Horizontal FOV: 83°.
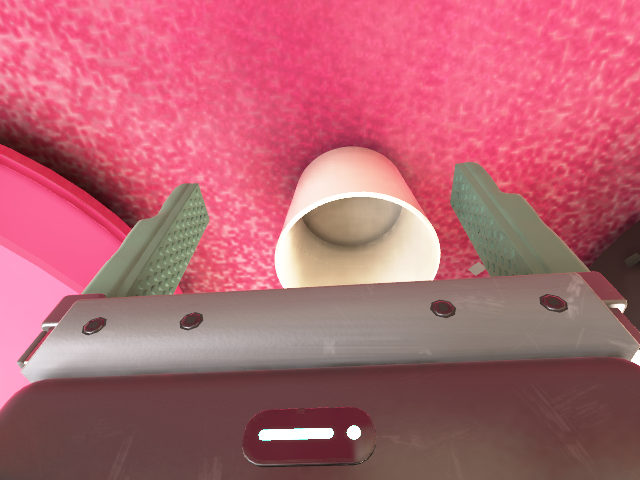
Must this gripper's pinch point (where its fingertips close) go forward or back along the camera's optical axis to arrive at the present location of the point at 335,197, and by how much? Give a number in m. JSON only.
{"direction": "back", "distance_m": 0.027}

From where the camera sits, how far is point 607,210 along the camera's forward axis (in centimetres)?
20.6

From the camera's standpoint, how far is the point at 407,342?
0.213 ft

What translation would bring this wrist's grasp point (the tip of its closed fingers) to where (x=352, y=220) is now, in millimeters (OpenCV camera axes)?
(16, 10, 40)

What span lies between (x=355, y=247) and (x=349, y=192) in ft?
0.263

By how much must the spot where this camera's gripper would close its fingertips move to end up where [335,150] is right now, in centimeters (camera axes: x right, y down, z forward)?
(0.5, -2.4, 2.0)

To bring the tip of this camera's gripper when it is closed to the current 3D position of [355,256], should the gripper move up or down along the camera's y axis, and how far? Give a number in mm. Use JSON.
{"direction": "down", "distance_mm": 30}

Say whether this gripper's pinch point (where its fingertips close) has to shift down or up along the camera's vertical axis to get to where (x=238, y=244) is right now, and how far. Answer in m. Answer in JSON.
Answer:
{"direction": "down", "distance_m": 0.024}

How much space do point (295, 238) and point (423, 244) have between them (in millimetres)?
63

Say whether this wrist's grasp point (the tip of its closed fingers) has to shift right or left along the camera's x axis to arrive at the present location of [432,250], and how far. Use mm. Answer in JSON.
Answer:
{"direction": "right", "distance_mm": 45}

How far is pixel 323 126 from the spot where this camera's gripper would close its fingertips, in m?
0.040

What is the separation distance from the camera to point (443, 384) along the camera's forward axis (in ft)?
0.186

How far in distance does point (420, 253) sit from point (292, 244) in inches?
2.42

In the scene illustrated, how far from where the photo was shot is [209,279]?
242mm

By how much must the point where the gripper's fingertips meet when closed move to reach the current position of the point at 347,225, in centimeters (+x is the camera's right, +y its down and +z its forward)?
(1.3, 1.3, 4.2)

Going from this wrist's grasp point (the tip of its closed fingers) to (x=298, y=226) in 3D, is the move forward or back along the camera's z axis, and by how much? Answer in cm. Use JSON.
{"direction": "forward", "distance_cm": 3.1}

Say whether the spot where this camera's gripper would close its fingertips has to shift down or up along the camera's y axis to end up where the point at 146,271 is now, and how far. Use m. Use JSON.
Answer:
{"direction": "down", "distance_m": 0.031}

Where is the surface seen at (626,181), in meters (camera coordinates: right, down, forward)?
(0.165, -0.032, 0.195)

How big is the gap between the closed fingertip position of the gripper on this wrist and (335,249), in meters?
0.054

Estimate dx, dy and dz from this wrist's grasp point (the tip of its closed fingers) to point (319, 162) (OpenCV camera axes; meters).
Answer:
(-0.003, -0.017, 0.015)
